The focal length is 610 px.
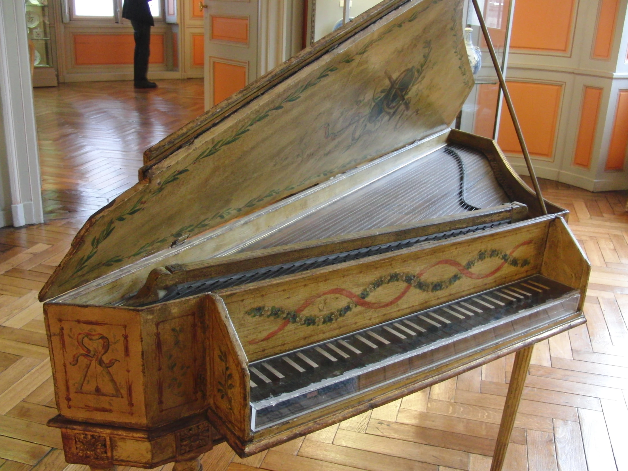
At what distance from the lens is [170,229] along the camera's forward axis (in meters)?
1.39

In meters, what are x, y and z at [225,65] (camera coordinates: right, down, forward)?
(-0.76, -1.47, 5.30)

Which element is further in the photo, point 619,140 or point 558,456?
point 619,140

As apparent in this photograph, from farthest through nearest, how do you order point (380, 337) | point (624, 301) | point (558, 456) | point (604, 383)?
point (624, 301)
point (604, 383)
point (558, 456)
point (380, 337)

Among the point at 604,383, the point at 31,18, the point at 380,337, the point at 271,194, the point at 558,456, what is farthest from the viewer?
the point at 31,18

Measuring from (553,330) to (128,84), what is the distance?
864 cm

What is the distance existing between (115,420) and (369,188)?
3.96ft

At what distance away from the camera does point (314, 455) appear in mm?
2061

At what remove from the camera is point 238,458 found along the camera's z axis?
203 cm

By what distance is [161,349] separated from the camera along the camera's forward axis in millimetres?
1089

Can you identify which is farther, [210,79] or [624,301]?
[210,79]

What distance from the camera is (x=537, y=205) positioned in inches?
79.4

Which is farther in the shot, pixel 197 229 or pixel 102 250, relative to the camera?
pixel 197 229

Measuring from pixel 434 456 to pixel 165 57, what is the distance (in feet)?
29.9

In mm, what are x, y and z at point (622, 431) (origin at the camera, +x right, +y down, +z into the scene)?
(1123, 715, 2234)

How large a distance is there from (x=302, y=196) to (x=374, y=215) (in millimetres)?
229

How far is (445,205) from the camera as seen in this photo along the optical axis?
2000mm

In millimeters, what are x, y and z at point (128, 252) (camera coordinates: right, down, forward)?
(-398, 37, 1318)

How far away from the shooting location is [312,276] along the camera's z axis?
48.6 inches

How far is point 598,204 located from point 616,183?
0.51 metres

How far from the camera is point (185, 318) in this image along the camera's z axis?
1094 millimetres

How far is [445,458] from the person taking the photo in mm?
2070

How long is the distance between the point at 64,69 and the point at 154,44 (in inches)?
60.0
